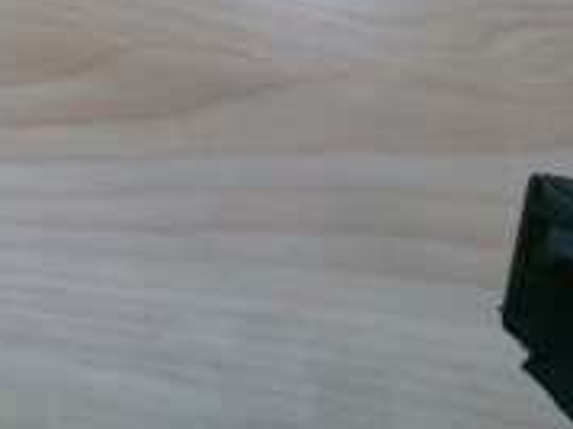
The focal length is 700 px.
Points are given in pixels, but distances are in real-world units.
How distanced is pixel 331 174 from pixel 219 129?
29mm

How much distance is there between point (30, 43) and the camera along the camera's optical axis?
0.573 feet

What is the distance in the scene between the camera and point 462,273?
164 mm

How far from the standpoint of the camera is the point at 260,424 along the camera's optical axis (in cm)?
14.2

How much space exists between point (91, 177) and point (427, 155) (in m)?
0.080

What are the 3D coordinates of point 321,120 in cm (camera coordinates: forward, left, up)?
(17.8, -0.8, 2.4)

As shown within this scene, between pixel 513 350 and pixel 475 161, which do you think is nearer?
pixel 513 350

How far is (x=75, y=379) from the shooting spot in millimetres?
139

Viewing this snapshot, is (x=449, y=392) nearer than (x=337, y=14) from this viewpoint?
Yes

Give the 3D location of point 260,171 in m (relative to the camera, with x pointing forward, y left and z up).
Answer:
(0.168, 0.007, 0.010)

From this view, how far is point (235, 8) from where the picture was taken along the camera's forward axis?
7.51 inches

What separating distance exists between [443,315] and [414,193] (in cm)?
2.9

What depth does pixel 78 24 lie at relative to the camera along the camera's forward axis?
18.0cm

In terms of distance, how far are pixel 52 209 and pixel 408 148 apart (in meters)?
0.086

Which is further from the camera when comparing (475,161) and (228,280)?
(475,161)

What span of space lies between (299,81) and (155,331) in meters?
0.075

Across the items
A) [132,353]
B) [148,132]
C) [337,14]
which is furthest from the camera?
[337,14]

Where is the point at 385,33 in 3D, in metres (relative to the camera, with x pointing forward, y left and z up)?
(0.193, -0.026, 0.049)

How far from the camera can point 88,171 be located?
0.526 ft

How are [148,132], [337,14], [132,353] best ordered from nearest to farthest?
[132,353] → [148,132] → [337,14]

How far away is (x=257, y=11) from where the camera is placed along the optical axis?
0.626 ft

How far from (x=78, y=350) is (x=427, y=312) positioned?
0.074 m

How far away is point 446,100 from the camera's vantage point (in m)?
0.186
